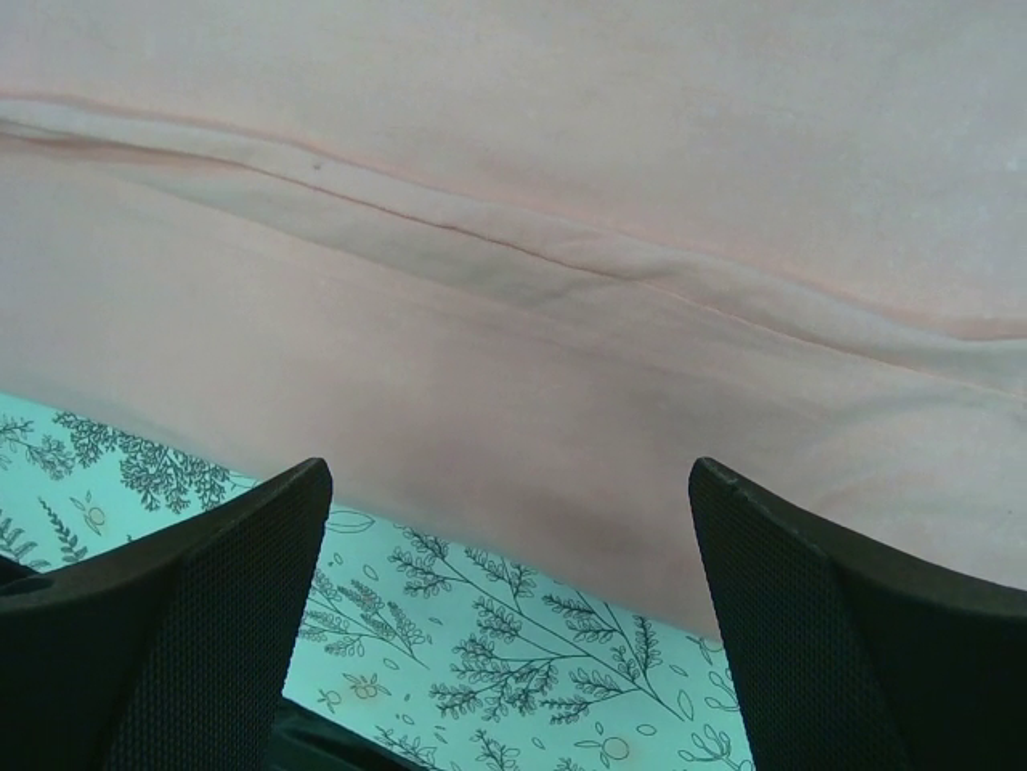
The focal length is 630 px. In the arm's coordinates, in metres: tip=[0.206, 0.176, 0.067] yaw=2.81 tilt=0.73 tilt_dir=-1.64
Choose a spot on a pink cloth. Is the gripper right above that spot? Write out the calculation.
Pink cloth: pixel (511, 257)
Spot straight below the gripper: (549, 424)
Error right in the image: about -0.013 m
Error up in the image: about 0.052 m
Image right, in the arm's axes = (cos(yaw), sin(yaw)) = (cos(2.81), sin(2.81)) = (-0.946, 0.326)
Image up, in the arm's axes = (-sin(yaw), cos(yaw)) = (-0.326, -0.946)
Move = error right * image right + error up * image up = -0.013 * (-0.946, 0.326) + 0.052 * (-0.326, -0.946) = (-0.005, -0.053) m
Target = tip + move = (0.206, 0.176) + (-0.005, -0.053) = (0.201, 0.123) m
Length of the move = sqrt((-0.005)^2 + (-0.053)^2) = 0.053 m
Lined up (within 0.02 m)? 0.053 >= 0.02, so no
